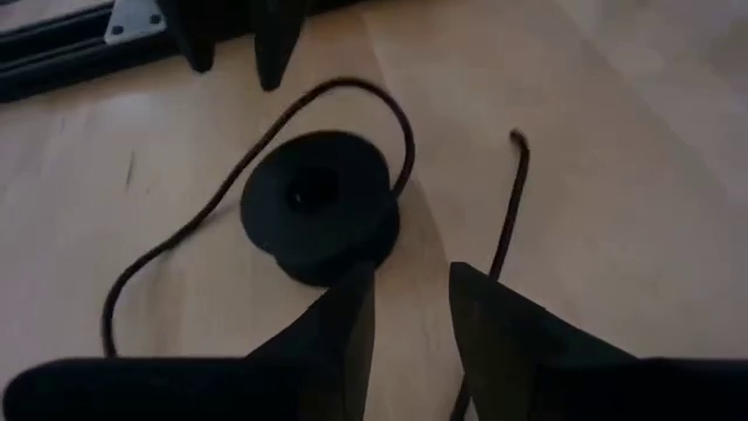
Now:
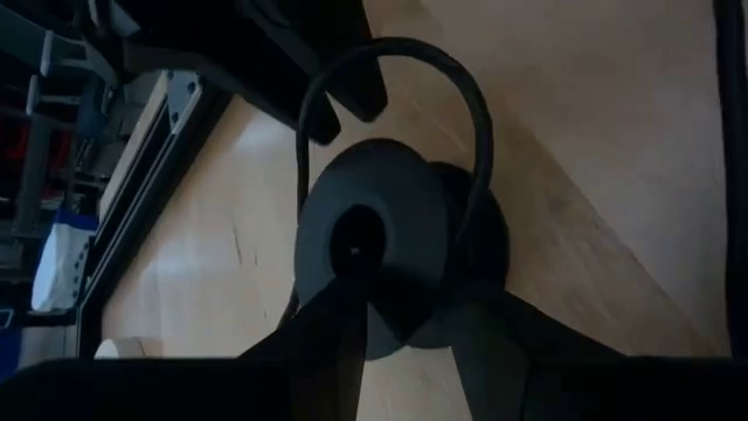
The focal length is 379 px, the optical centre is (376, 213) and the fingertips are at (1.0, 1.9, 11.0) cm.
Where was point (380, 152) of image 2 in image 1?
[350, 143]
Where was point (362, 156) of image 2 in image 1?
[334, 140]
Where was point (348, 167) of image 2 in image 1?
[322, 143]
